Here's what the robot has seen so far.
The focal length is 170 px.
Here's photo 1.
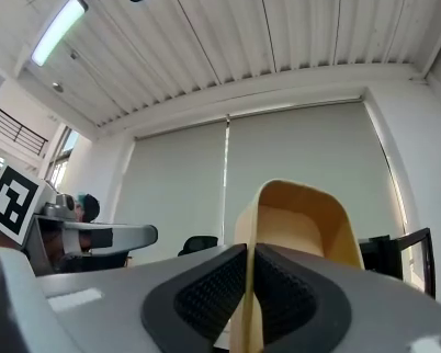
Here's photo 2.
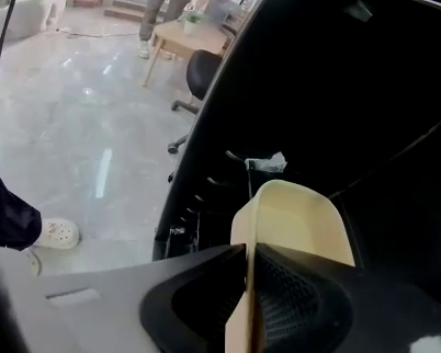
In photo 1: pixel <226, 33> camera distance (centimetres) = 132
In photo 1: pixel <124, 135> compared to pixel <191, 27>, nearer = pixel <191, 27>
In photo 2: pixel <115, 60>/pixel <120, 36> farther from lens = pixel <120, 36>
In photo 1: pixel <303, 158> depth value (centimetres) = 150
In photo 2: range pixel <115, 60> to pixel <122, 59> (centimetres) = 6
